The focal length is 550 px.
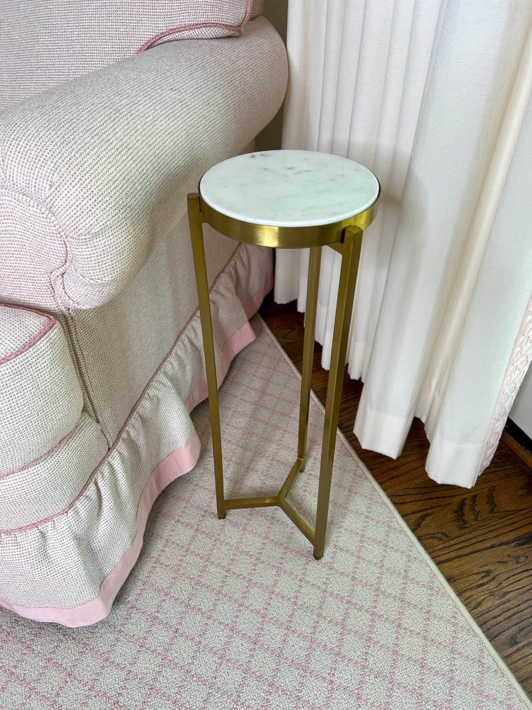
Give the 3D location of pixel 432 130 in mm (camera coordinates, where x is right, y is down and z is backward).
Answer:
(234, -315, -774)

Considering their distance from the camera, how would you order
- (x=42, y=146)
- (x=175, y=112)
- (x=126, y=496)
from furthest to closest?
(x=126, y=496), (x=175, y=112), (x=42, y=146)

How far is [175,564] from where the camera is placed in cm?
97

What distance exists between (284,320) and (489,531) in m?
0.74

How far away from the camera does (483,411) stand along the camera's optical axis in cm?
95

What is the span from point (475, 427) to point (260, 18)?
0.94 meters

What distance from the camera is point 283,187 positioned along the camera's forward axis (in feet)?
2.23

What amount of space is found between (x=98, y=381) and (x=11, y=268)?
0.21 meters

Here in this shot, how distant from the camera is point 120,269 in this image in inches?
25.5

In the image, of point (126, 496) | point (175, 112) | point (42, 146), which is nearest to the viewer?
point (42, 146)

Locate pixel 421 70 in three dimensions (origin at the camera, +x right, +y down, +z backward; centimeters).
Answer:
(24, -43, -84)

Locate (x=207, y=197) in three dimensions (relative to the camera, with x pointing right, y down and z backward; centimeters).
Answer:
(-7, -19, -66)

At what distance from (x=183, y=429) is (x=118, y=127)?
1.82 feet

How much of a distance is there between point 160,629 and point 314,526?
32cm

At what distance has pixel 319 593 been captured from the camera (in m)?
0.93

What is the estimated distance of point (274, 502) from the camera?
103 centimetres

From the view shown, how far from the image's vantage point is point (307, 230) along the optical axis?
61 cm

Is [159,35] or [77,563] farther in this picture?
[159,35]

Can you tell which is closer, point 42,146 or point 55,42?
point 42,146

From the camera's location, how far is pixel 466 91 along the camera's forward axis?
0.73 meters

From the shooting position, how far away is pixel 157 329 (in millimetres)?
988

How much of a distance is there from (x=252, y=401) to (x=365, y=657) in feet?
1.93

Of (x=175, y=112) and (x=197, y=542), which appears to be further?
(x=197, y=542)
